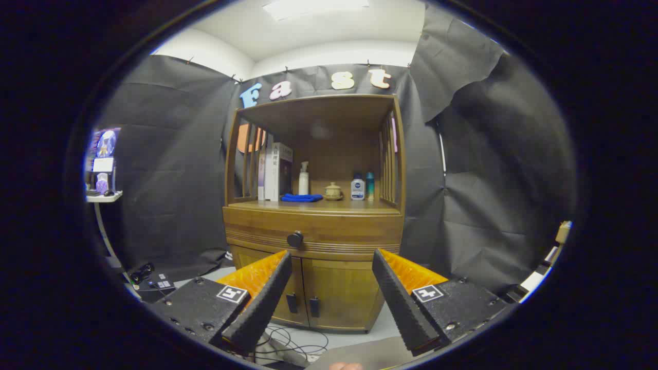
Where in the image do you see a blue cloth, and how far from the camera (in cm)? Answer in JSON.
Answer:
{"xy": [301, 197], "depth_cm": 66.3}

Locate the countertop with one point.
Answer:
(329, 206)

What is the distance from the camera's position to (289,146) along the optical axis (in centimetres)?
82.0

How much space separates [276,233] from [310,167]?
46.0 centimetres

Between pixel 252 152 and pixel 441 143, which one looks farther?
pixel 441 143

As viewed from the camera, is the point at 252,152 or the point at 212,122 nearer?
the point at 252,152

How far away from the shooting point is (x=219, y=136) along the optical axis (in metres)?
1.222

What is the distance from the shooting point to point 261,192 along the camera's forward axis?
0.667m

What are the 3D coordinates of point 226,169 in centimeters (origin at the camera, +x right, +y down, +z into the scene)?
(-36.3, -7.0, 47.3)

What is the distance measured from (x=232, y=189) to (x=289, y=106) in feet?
1.263

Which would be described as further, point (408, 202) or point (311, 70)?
point (311, 70)

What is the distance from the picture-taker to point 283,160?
2.293 ft

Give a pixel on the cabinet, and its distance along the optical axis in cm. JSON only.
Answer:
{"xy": [314, 288], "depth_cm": 43.3}

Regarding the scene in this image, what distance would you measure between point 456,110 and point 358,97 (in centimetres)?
76.4

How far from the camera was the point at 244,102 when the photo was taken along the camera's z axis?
4.311 ft

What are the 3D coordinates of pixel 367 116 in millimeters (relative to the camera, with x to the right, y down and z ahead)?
(128, -309, 567)

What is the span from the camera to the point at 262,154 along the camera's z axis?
2.184 ft

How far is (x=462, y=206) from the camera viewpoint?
70.0cm

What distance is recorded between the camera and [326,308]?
16.96 inches

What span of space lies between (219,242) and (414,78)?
243.2 cm

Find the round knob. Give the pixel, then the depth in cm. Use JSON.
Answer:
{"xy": [295, 239], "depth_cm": 39.0}
